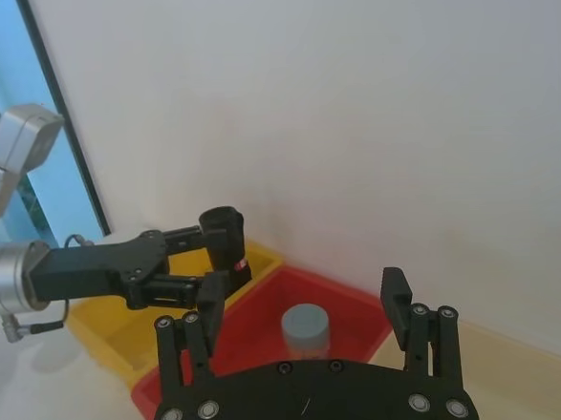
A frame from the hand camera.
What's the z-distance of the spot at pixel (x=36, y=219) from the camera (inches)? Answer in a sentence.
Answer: The spot at pixel (x=36, y=219) appears at a camera distance of 83.1 in.
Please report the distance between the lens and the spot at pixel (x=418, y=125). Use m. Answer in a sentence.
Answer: The estimated depth of the spot at pixel (x=418, y=125) from the camera is 0.336 m.
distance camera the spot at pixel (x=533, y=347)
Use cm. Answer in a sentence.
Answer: From the viewpoint of this photo, the spot at pixel (x=533, y=347) is 34.1 cm away.
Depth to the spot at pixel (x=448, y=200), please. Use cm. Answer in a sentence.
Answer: The depth of the spot at pixel (x=448, y=200) is 34.7 cm.
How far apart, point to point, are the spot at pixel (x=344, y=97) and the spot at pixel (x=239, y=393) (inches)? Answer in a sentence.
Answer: The distance from the spot at pixel (x=344, y=97) to the spot at pixel (x=239, y=393) is 12.7 in.
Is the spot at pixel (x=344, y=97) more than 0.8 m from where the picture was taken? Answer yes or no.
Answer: no
